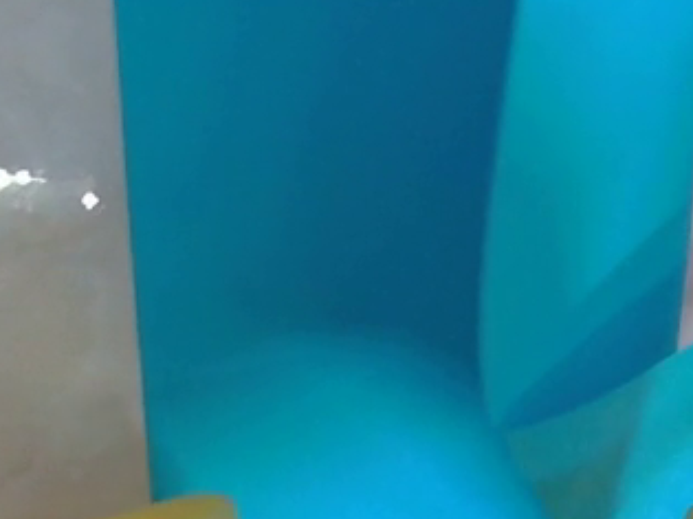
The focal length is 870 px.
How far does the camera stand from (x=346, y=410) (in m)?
0.12

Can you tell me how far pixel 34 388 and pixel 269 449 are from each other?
0.03 metres

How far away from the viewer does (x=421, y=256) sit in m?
0.12

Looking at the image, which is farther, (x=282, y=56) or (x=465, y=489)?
(x=465, y=489)

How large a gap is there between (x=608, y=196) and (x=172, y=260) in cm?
7.4

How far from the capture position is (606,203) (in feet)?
0.46

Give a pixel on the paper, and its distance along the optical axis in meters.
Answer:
[317,128], 0.108 meters

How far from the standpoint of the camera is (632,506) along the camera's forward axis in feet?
0.50

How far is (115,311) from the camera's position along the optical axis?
99 mm

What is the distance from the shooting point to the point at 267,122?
0.343ft

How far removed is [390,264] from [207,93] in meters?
0.03

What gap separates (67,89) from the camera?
93 mm

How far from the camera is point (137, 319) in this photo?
10.0 centimetres

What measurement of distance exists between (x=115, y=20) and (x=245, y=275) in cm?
3.2

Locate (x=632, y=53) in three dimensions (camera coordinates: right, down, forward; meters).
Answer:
(0.047, -0.034, 0.138)

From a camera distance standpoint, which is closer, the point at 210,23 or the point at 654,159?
the point at 210,23

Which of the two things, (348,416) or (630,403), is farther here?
(630,403)

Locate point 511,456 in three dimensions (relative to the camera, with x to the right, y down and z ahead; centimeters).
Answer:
(2.6, 3.1, 13.5)
